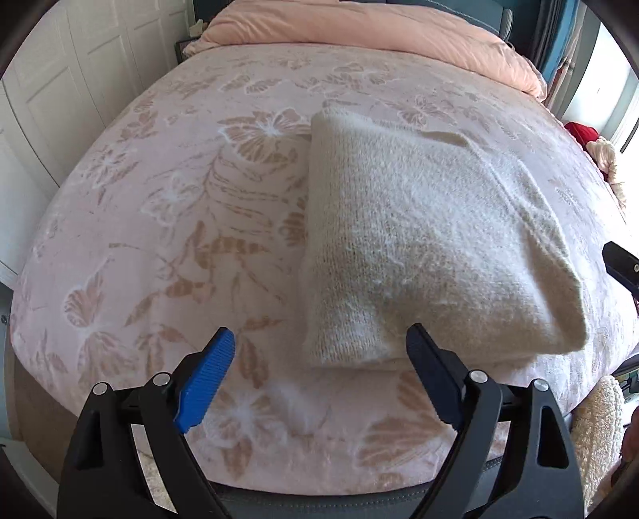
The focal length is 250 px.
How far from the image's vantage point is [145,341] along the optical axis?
0.15 metres

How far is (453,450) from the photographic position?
40 mm

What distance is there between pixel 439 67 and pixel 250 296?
94.5 centimetres

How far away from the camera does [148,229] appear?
0.656ft

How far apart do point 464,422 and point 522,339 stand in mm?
116

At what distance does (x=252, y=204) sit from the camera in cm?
22.3

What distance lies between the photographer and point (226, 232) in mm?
204

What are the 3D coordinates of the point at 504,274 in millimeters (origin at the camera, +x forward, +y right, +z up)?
(125, 119, -10)

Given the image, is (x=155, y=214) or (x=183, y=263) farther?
(x=155, y=214)

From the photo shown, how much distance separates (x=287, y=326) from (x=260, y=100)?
35.7cm

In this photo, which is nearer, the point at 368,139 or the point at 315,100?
the point at 368,139

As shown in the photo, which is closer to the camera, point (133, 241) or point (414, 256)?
point (414, 256)

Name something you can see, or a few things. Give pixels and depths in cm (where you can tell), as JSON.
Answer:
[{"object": "pink flowered bedspread", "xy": [179, 223], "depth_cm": 20.6}, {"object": "peach duvet", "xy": [380, 36]}, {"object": "fluffy cream sleeve", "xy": [599, 430]}, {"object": "cream knitted sweater", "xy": [419, 239], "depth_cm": 12.5}]

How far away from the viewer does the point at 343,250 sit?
4.85 inches

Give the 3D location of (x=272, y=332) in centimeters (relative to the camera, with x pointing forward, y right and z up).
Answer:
(16.5, -3.2, -5.1)

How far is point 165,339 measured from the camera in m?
0.15

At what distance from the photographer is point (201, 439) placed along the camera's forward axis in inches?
4.89

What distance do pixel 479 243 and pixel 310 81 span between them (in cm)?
43.7
